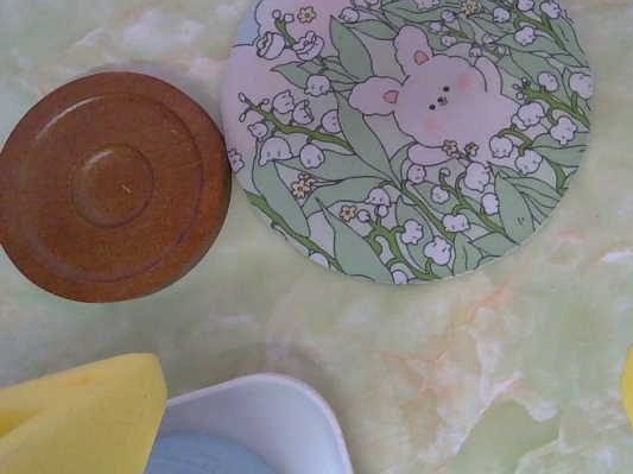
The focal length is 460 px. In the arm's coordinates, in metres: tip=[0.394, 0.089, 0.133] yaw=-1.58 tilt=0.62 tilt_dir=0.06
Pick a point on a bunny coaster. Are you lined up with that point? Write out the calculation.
Bunny coaster: pixel (411, 100)
Where the gripper would land if it went straight down: (404, 316)
Error right in the image ~ 0.007 m
Error up in the image ~ 0.102 m
Image right, in the arm's axes = (cos(yaw), sin(yaw)) = (cos(-1.58), sin(-1.58)) = (-0.009, -1.000)
Image up, in the arm's axes = (-sin(yaw), cos(yaw)) = (1.000, -0.009)
Move = error right * image right + error up * image up = 0.007 * (-0.009, -1.000) + 0.102 * (1.000, -0.009) = (0.102, -0.008) m
New position = tip + move = (0.394, 0.089) + (0.102, -0.008) = (0.496, 0.081) m
Length of the move = sqrt(0.102**2 + (-0.008)**2) = 0.102 m
Lined up (within 0.02 m)? 0.102 >= 0.02, so no
